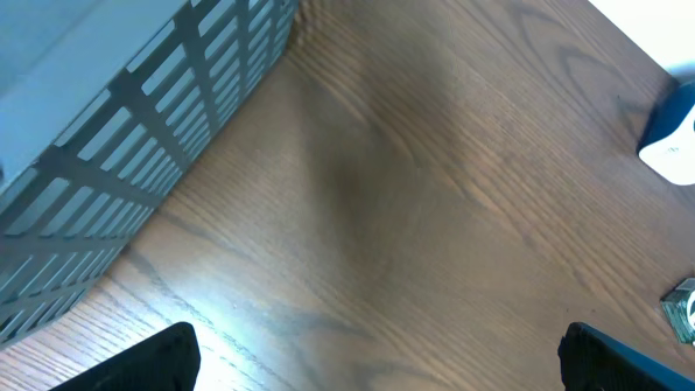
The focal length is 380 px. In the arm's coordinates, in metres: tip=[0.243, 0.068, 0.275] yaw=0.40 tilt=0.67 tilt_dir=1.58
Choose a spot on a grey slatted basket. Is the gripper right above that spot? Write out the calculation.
Grey slatted basket: pixel (78, 203)
Going straight down, the gripper lands at: (288, 288)
Offset right in the picture ~ -0.115 m
Offset up in the picture ~ 0.049 m
Picture right, in the arm's axes = (cos(yaw), sin(yaw)) = (cos(0.40), sin(0.40)) = (0.921, 0.389)
Picture up, in the arm's axes = (-sin(yaw), cos(yaw)) = (-0.389, 0.921)
Move = offset right * picture right + offset up * picture up = -0.115 * (0.921, 0.389) + 0.049 * (-0.389, 0.921) = (-0.125, 0.000) m
New position = tip + move = (0.243, 0.068) + (-0.125, 0.000) = (0.118, 0.068) m
Length of the move = sqrt((-0.125)**2 + 0.000**2) = 0.125 m
Lined up (within 0.02 m)? 0.125 >= 0.02, so no
